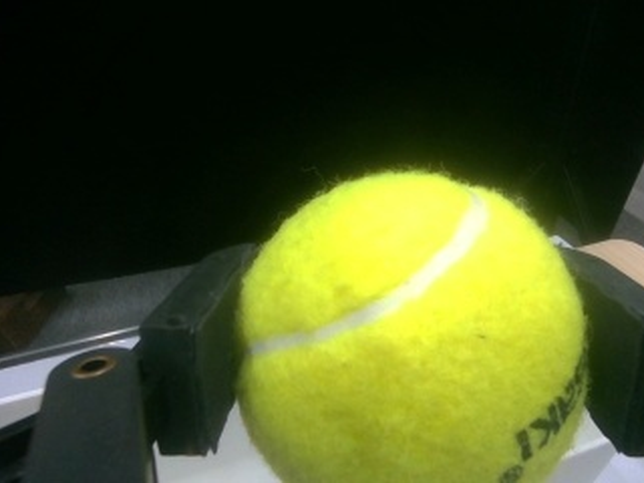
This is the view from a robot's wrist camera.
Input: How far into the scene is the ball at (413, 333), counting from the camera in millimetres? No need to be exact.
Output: 64 millimeters
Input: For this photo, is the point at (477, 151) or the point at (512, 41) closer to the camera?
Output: the point at (512, 41)
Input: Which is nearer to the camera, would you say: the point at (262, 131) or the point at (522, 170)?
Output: the point at (262, 131)
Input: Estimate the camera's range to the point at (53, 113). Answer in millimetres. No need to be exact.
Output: 913 millimeters
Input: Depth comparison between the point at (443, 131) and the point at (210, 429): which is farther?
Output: the point at (443, 131)
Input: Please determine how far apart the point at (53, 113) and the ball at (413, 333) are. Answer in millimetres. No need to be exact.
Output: 1043 millimeters
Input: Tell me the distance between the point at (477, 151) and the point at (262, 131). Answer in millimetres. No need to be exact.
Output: 596 millimeters
